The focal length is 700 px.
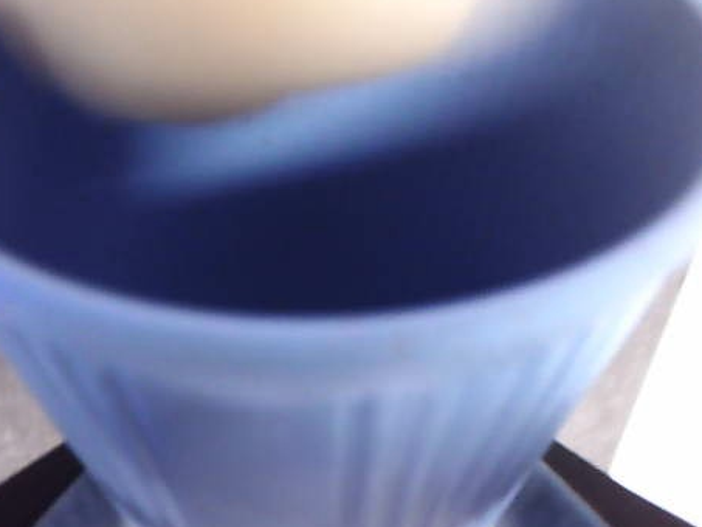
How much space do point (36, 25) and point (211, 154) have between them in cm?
3.3

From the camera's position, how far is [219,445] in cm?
6.1

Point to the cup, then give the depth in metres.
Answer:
(320, 380), 0.053 metres

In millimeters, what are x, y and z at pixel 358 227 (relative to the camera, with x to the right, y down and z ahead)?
(1, -6, 125)

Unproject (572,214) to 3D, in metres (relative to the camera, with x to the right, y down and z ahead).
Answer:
(0.029, -0.006, 0.095)

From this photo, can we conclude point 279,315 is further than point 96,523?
Yes

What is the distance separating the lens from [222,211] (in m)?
0.120

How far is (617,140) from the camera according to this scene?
8.7 cm

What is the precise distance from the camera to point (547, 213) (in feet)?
0.328

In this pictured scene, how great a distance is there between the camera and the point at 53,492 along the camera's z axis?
0.298 ft

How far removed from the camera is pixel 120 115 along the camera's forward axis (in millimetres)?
102

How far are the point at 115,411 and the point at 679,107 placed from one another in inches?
2.55

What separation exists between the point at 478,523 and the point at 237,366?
5.0 cm

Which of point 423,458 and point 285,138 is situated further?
point 285,138

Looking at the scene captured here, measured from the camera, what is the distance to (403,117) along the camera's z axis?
111 mm

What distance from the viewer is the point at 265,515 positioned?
7.0cm

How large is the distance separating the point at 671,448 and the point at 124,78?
71.4 cm

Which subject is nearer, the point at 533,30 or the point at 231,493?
the point at 231,493
